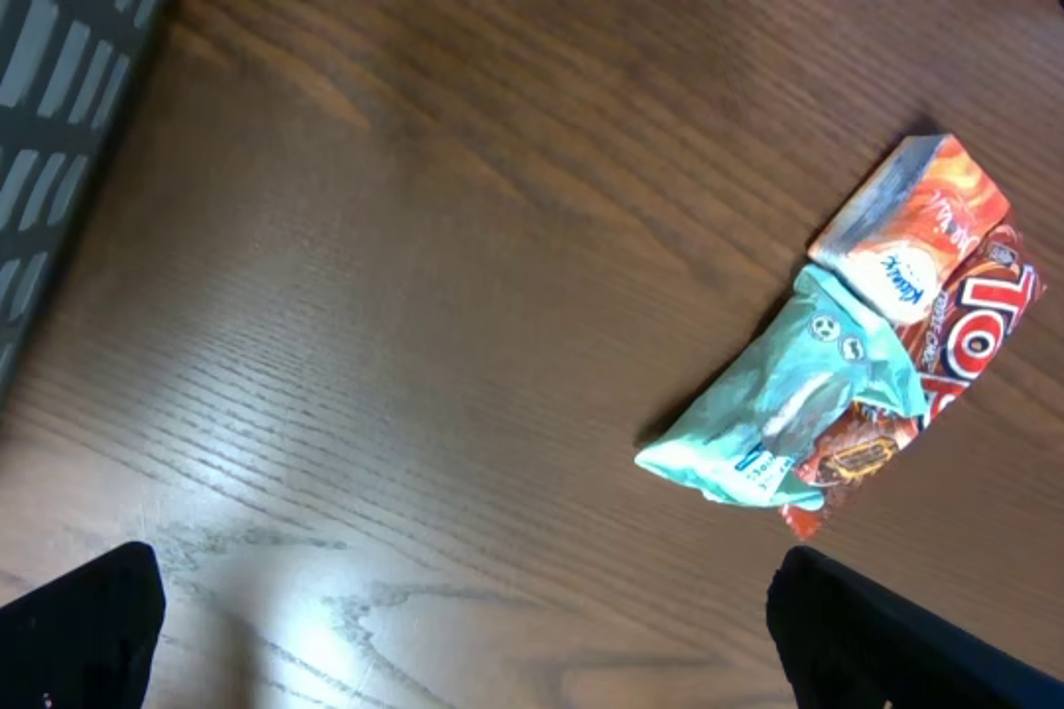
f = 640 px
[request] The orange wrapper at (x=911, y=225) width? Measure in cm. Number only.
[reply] 7.3
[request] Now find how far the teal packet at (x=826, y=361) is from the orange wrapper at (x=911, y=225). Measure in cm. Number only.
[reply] 7.0
